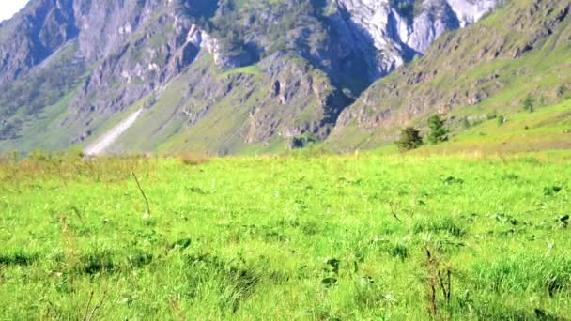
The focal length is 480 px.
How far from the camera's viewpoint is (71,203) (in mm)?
15742

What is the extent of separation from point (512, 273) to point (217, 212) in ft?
26.3

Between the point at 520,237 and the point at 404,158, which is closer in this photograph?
the point at 520,237

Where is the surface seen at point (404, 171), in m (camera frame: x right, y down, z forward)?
(5.55, 0.50, 22.42)

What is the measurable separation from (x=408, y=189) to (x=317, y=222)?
6.60m

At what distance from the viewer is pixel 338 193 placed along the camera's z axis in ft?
53.6

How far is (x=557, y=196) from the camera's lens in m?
15.0

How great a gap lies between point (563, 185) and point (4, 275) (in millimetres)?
17465

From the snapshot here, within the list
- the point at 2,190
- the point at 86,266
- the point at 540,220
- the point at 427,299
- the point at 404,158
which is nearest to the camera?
the point at 427,299

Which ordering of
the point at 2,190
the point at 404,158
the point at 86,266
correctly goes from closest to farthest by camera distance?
the point at 86,266, the point at 2,190, the point at 404,158

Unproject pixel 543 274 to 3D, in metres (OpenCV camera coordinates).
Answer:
(3.77, 1.67, 7.02)

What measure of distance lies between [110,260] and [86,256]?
0.41 m

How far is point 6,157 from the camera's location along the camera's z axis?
96.8ft

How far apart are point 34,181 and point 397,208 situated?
663 inches

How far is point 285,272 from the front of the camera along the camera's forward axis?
7820 mm

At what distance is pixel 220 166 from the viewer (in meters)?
26.5

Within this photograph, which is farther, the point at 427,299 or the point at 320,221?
the point at 320,221

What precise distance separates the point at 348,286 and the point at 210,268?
2296mm

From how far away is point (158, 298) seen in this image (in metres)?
6.59

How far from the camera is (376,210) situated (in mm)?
12664

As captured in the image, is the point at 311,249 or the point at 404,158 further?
the point at 404,158

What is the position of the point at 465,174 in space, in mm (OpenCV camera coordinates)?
(7815, 592, 20859)

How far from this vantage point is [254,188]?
18.0 meters
